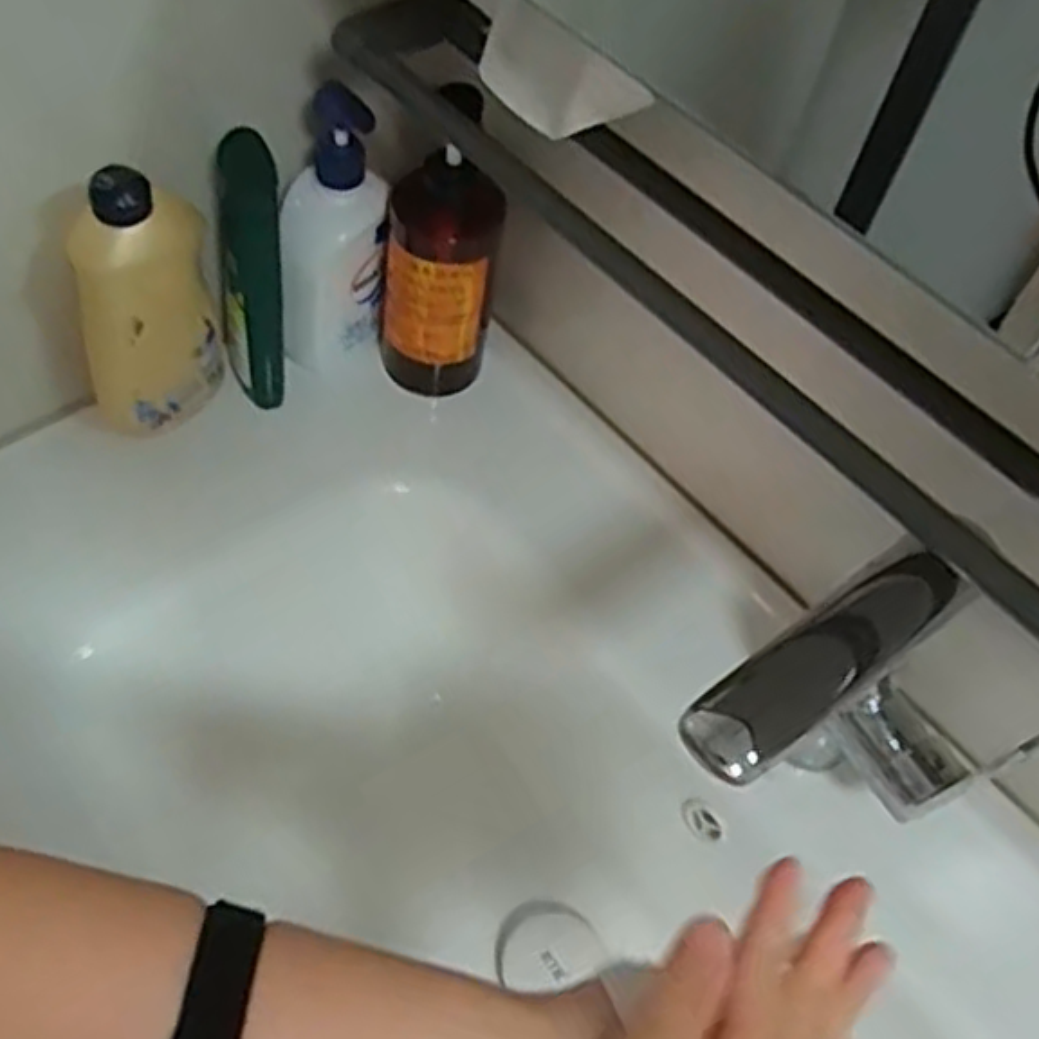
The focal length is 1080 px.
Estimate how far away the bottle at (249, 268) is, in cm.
68.2
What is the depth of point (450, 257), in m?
0.661
